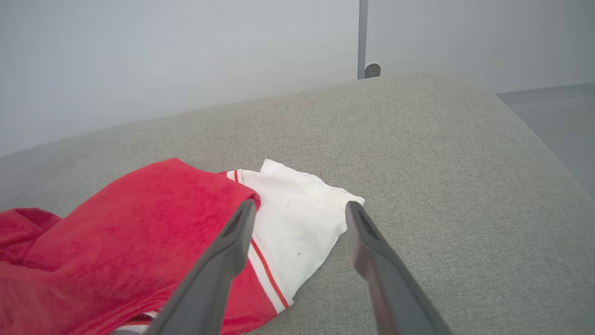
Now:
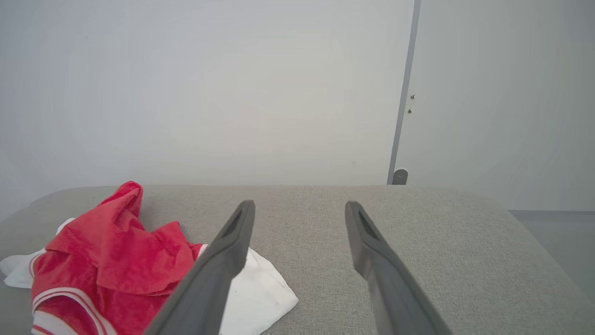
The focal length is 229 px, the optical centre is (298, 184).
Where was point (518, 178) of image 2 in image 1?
[500, 55]
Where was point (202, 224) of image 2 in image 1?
[142, 161]
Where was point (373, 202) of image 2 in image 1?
[335, 101]
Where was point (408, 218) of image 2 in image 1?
[376, 111]
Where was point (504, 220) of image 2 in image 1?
[482, 97]
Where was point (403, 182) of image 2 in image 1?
[376, 79]
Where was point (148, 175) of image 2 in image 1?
[87, 122]
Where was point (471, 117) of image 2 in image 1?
out of view
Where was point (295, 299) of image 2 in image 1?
hidden
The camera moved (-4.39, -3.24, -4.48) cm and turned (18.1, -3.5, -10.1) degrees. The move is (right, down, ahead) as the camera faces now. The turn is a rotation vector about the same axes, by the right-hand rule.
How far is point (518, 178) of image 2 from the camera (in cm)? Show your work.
Match in image 1: (500, 55)
Lens distortion: too large to triangulate
Depth: about 67.8 cm
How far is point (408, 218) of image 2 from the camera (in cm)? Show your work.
Match in image 1: (376, 111)
Lens distortion: small
With the camera's turn undone = (376, 111) rotated by (-18.1, 3.5, 10.1) degrees = (394, 200)
Shift in y = 200 - 218 = -18 px
Pixels from centre = 200 - 184 = 16 px
Depth = (focal length * move down - pixels from centre * move ahead) / shift = (229 * (-3.24) - 16 * (-4.48)) / (-18) = (-741.96 - (-71.68)) / (-18) = -670.28 / (-18) = 37.2 cm
